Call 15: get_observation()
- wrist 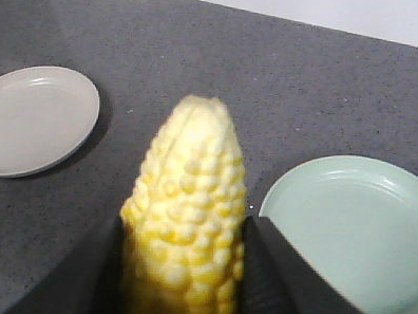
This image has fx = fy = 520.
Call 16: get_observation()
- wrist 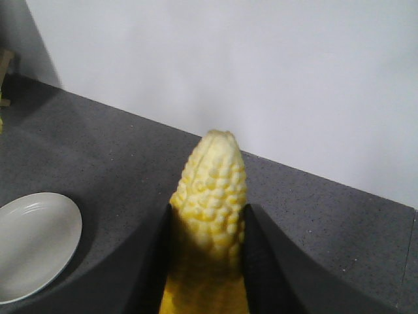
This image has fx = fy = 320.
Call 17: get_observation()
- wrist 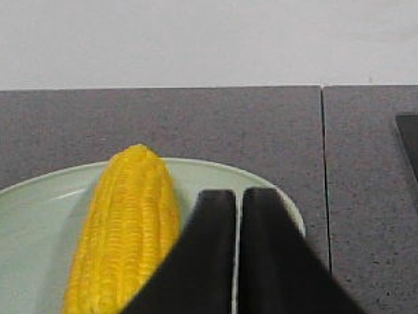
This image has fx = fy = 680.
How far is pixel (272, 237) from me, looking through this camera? 98 mm.
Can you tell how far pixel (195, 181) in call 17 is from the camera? 431 mm.
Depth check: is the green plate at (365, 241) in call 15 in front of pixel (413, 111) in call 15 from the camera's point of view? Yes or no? Yes.
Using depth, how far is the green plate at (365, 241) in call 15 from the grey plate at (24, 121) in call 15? 454 mm.
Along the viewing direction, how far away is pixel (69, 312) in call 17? 308 mm.
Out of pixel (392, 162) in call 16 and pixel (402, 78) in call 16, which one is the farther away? Pixel (392, 162) in call 16.
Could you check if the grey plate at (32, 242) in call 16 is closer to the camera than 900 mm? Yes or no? Yes.
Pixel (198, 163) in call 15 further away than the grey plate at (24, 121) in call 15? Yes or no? No.
